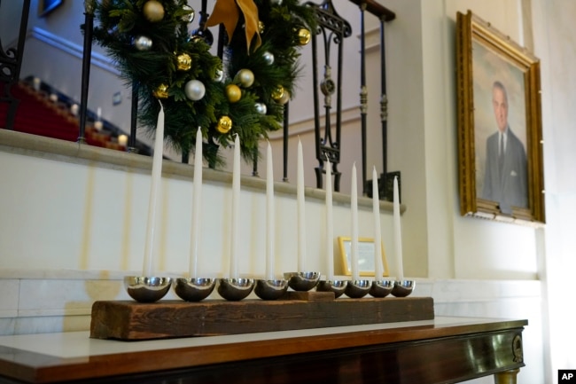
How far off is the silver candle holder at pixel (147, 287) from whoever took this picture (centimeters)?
Estimated at 154.4 centimeters.
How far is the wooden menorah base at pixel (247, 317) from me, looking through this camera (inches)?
Roughly 63.9 inches.
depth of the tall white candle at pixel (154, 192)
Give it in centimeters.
Its depth is about 157.8 centimeters.
